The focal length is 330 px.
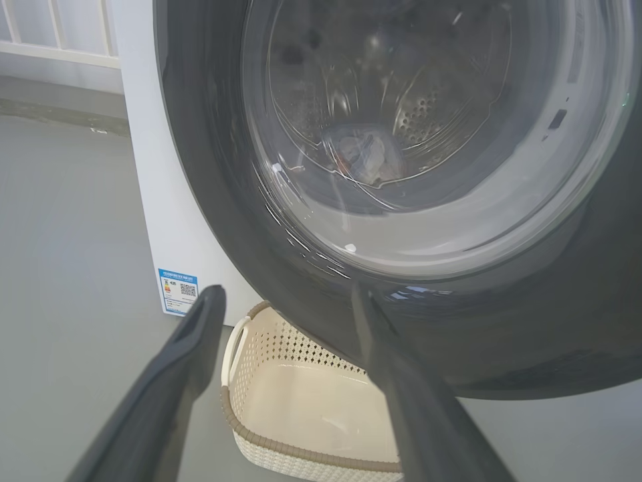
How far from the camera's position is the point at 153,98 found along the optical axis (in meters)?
0.36

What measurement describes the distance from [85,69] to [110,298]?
100.3 cm

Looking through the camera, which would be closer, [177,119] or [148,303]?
[177,119]

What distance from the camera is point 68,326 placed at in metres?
0.57

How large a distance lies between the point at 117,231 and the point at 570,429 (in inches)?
40.26

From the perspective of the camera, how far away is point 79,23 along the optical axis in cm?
98.2

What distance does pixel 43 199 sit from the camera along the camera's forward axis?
0.82 metres

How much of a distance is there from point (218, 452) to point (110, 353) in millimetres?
256

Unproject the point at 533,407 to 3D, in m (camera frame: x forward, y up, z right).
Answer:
(0.608, -0.297, 0.378)

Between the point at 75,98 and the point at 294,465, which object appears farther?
the point at 75,98

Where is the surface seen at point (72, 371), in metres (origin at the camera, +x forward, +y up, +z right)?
(0.506, -0.216, -0.408)

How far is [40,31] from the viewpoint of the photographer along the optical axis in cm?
100.0

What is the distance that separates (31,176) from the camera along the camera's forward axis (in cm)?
88.3

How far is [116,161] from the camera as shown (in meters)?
1.03

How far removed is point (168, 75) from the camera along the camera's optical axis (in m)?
0.31

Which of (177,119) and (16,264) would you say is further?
(16,264)

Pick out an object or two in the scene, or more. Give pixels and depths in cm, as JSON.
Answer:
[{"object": "basket", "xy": [298, 402], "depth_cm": 54.8}]

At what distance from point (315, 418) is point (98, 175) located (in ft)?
3.05
